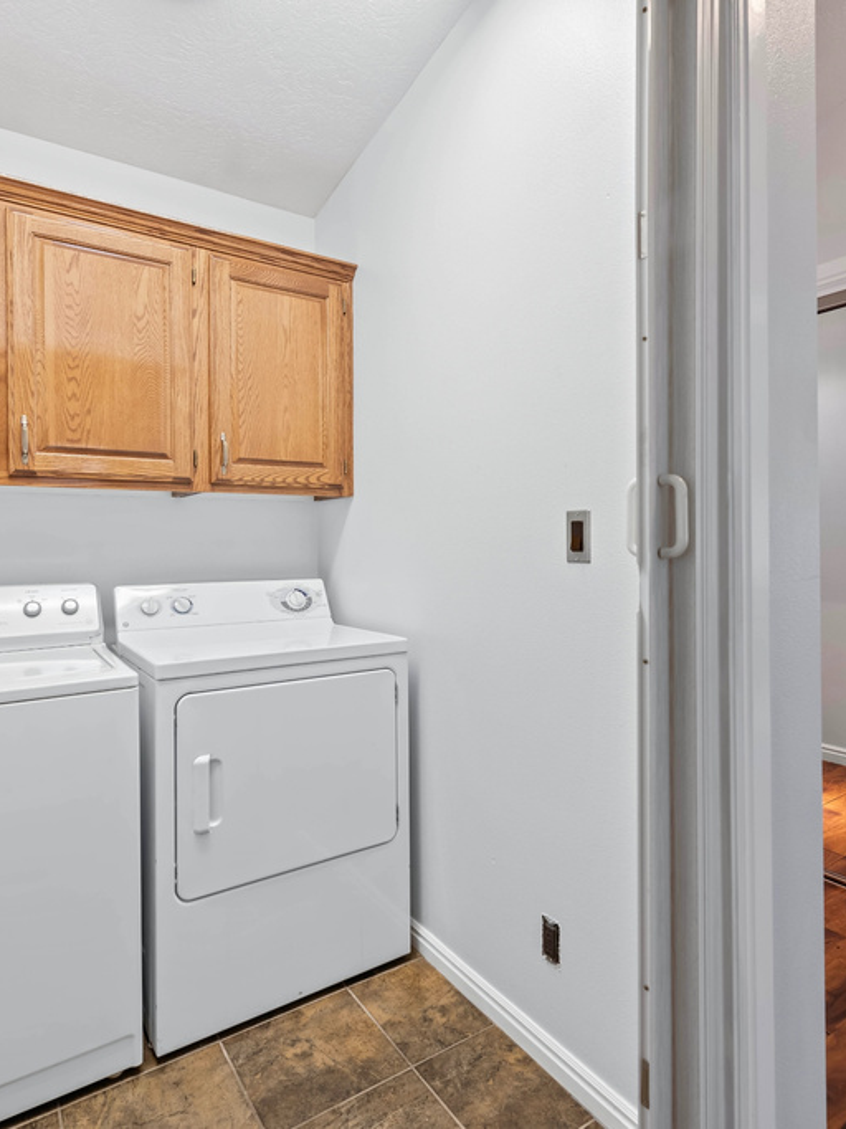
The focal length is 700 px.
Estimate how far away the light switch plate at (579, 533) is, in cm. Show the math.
Edges: (578, 510), (578, 564)
Real size ≈ 11.1 cm
Apparent size = 564 − 510 = 54 px
Distance = focal length × real size / apparent size = 700 × 11.1 / 54 = 143.9 cm
